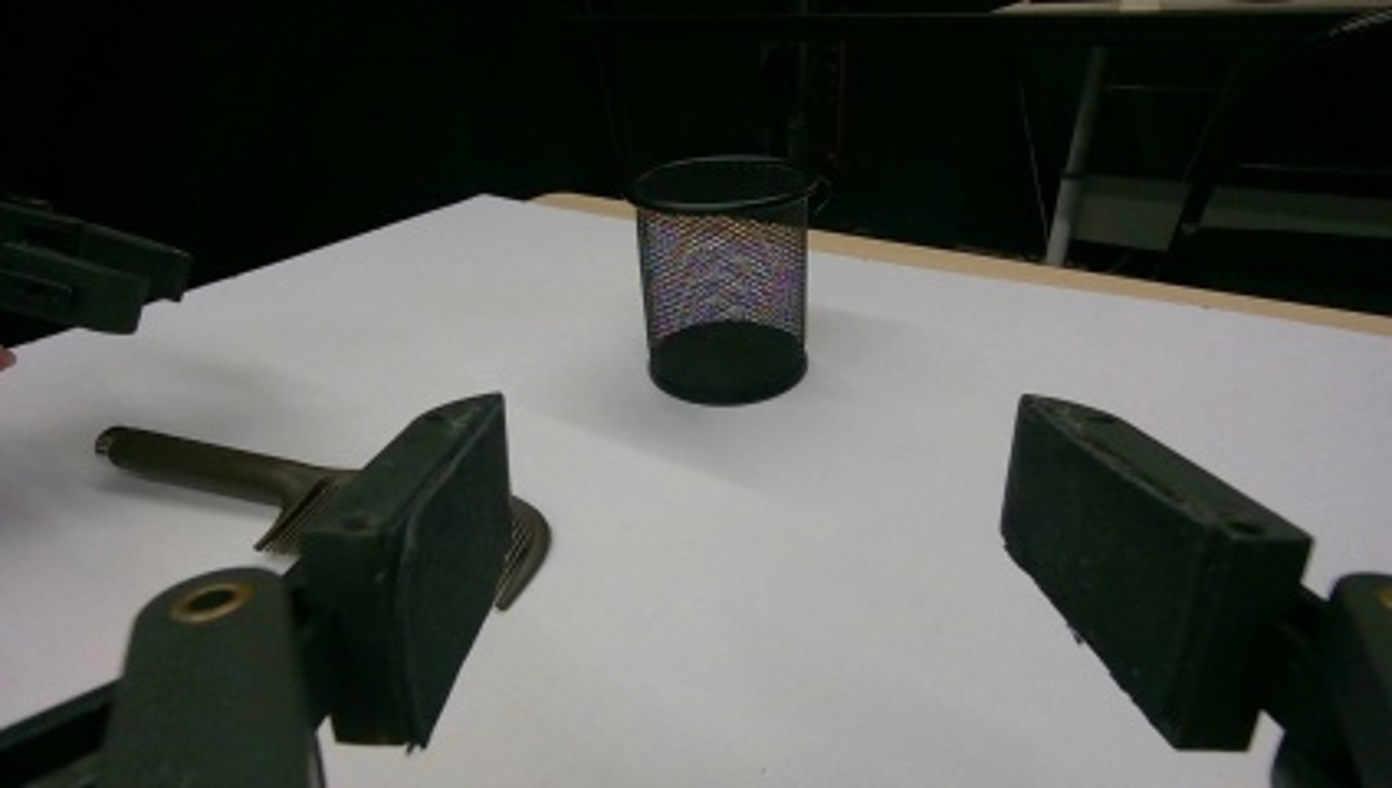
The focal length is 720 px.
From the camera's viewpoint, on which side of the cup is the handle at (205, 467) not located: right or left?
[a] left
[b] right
b
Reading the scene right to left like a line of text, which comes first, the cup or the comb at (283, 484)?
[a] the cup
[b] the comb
a
